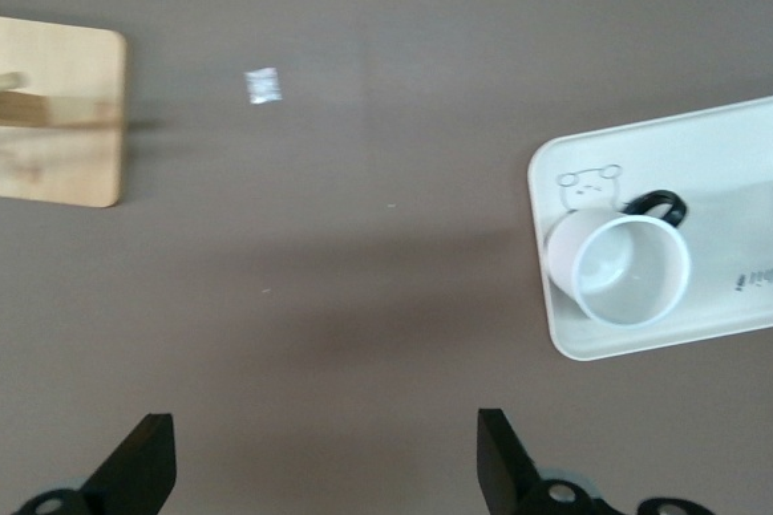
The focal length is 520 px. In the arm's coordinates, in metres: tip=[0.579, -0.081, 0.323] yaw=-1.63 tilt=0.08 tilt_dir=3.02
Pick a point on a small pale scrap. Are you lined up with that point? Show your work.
Small pale scrap: at (264, 86)
Spot straight below the gripper: (352, 235)
Offset right in the image ≈ -0.077 m
Offset up in the image ≈ 0.139 m
Image right, in the arm's axes = (cos(yaw), sin(yaw)) = (cos(-1.63), sin(-1.63)) = (-0.059, -0.998)
Image up, in the arm's axes = (-sin(yaw), cos(yaw)) = (0.998, -0.059)
Move = offset right × image right + offset up × image up = -0.077 × (-0.059, -0.998) + 0.139 × (0.998, -0.059) = (0.143, 0.069) m
Target = tip + move = (0.579, -0.081) + (0.143, 0.069) = (0.722, -0.012) m
Length of the move = √(0.143² + 0.069²) = 0.159 m
Lined up (within 0.02 m)? 0.159 ≥ 0.02, so no
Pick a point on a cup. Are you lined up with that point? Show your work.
Cup: at (620, 263)
Spot straight below the gripper: (352, 235)
Offset right in the image ≈ 0.260 m
Offset up in the image ≈ -0.032 m
Image right, in the arm's axes = (cos(yaw), sin(yaw)) = (cos(-1.63), sin(-1.63)) = (-0.059, -0.998)
Image up, in the arm's axes = (-sin(yaw), cos(yaw)) = (0.998, -0.059)
Move = offset right × image right + offset up × image up = 0.260 × (-0.059, -0.998) + (-0.032) × (0.998, -0.059) = (-0.047, -0.258) m
Target = tip + move = (0.579, -0.081) + (-0.047, -0.258) = (0.532, -0.339) m
Length of the move = √((-0.047)² + (-0.258)²) = 0.262 m
Lined up (within 0.02 m)? 0.262 ≥ 0.02, so no
